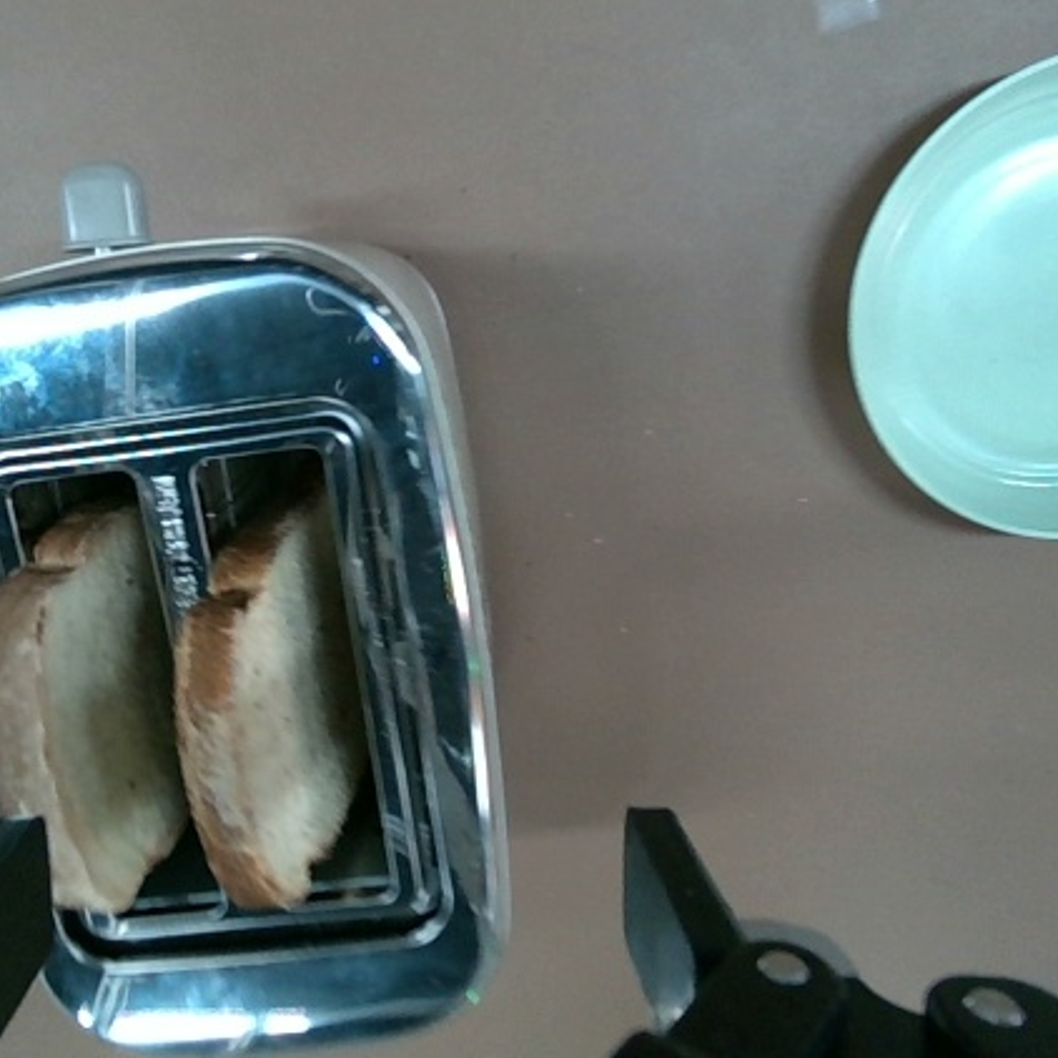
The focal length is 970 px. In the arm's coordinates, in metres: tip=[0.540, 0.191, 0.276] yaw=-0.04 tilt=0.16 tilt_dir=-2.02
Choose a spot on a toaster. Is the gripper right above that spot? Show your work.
Toaster: pixel (171, 545)
Spot straight below the gripper: (390, 606)
Offset right in the picture ~ -0.059 m
Offset up in the picture ~ 0.019 m
Picture right, in the arm's axes = (cos(yaw), sin(yaw)) = (cos(-0.04), sin(-0.04)) = (0.999, -0.040)
Picture up, in the arm's axes = (-sin(yaw), cos(yaw)) = (0.040, 0.999)
Move = offset right * picture right + offset up * picture up = -0.059 * (0.999, -0.040) + 0.019 * (0.040, 0.999) = (-0.058, 0.021) m
Goal = tip + move = (0.540, 0.191) + (-0.058, 0.021) = (0.482, 0.212) m
Distance to move = sqrt((-0.058)**2 + 0.021**2) = 0.062 m
Lined up (within 0.02 m)? 0.062 >= 0.02, so no
